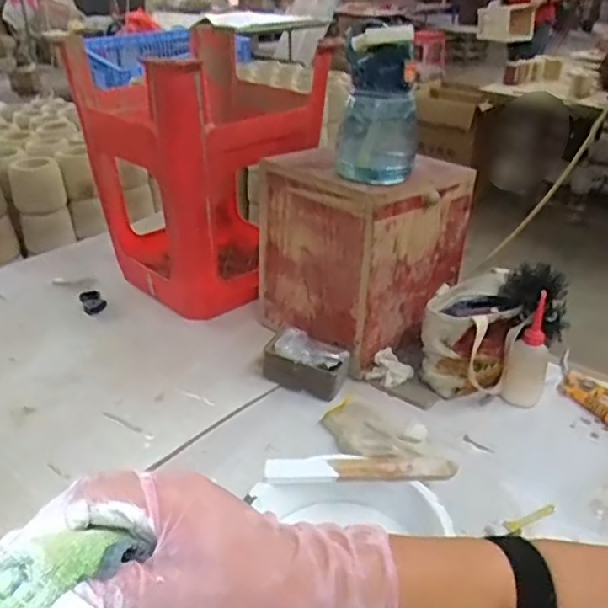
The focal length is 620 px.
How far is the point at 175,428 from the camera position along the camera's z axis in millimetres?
874

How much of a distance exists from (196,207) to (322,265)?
0.792ft

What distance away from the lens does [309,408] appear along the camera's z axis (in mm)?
933

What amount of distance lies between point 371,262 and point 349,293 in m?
0.065

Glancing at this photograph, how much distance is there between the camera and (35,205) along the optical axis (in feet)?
5.820

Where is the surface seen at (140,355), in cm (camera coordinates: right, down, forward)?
(-27.9, 8.8, 106.4)

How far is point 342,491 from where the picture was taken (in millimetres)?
738

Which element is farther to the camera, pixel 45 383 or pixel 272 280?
pixel 272 280

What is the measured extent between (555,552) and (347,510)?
42.0 cm

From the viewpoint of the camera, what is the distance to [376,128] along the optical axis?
90.7 cm

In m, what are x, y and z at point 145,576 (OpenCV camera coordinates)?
(-0.062, 0.106, 0.242)

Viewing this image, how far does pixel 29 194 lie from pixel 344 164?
3.900 ft

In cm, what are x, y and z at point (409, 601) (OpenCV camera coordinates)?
(5.0, 14.2, 29.7)

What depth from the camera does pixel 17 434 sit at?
870 mm

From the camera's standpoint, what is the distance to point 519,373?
3.144 feet

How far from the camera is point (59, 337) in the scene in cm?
111.2

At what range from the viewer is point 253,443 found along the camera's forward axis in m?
0.866

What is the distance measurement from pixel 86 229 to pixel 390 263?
1.243 m

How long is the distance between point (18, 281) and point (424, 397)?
0.849 metres

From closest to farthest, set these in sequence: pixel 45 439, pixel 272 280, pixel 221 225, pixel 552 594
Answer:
pixel 552 594 < pixel 45 439 < pixel 272 280 < pixel 221 225

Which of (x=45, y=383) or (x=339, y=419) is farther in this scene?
(x=45, y=383)

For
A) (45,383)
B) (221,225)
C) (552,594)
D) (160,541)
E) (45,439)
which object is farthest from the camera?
(221,225)
